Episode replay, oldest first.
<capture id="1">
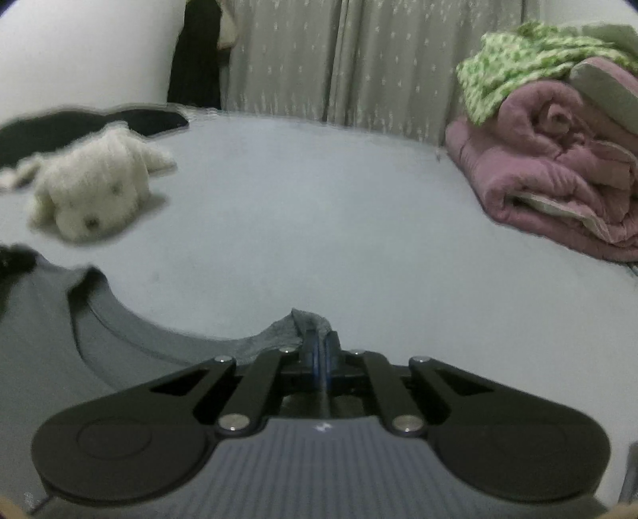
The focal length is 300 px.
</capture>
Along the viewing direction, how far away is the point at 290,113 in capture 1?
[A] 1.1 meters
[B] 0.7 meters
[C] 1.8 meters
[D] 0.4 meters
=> C
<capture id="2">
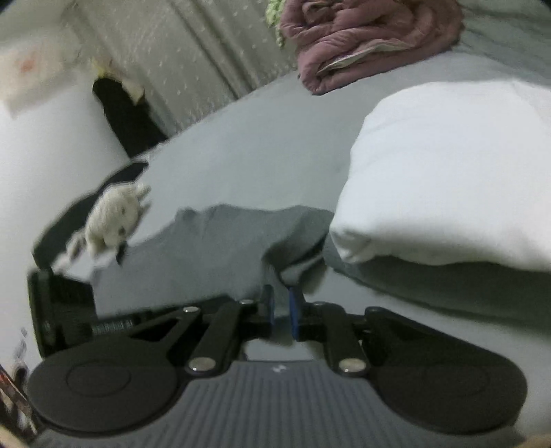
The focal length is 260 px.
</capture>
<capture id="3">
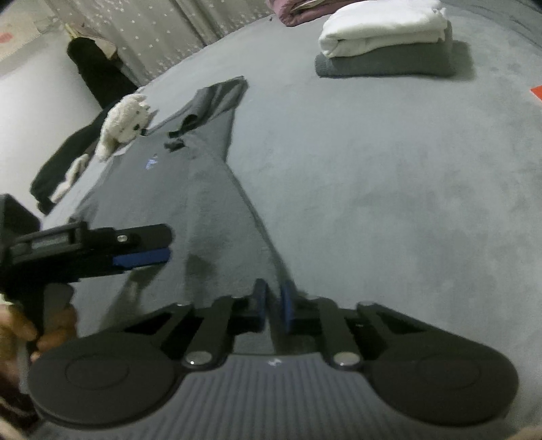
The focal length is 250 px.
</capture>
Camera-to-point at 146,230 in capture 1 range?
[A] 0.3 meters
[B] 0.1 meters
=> A
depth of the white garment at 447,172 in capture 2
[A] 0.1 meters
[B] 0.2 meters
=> A
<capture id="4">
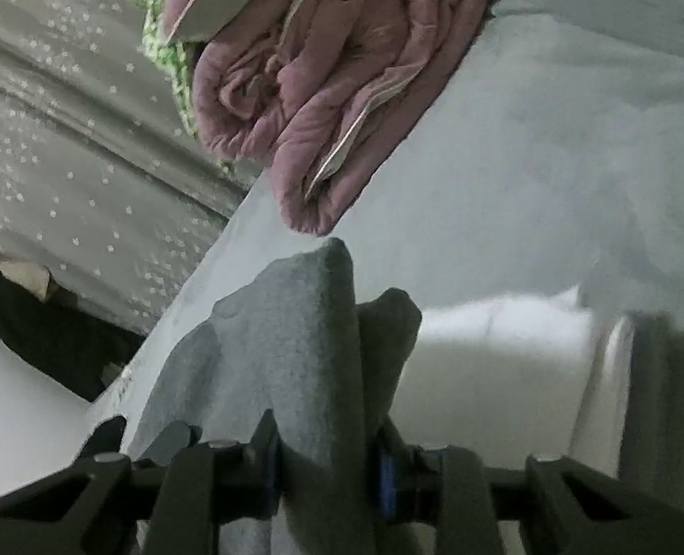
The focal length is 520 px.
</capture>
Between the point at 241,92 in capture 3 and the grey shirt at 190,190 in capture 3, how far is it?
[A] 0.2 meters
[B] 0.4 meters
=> A
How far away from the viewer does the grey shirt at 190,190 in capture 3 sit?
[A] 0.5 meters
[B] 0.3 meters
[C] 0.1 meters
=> B
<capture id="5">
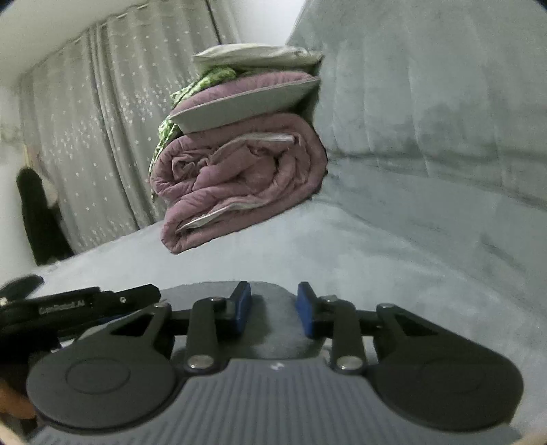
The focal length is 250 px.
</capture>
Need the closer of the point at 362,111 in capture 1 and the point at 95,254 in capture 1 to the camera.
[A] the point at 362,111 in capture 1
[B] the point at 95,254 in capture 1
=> B
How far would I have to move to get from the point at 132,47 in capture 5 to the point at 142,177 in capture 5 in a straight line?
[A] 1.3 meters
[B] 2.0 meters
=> A
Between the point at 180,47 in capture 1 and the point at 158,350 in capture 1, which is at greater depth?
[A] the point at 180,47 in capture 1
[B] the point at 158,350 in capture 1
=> A
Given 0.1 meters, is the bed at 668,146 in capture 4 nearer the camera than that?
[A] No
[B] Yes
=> A
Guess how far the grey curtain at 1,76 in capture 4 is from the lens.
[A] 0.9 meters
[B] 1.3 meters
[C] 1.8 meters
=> C
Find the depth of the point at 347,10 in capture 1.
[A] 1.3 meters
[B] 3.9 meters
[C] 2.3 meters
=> A
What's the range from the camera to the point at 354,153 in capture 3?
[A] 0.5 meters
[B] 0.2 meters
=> B
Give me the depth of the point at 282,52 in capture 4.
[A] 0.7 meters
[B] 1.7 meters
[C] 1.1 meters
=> A
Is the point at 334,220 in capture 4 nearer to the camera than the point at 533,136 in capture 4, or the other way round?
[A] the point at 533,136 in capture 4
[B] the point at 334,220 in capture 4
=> A
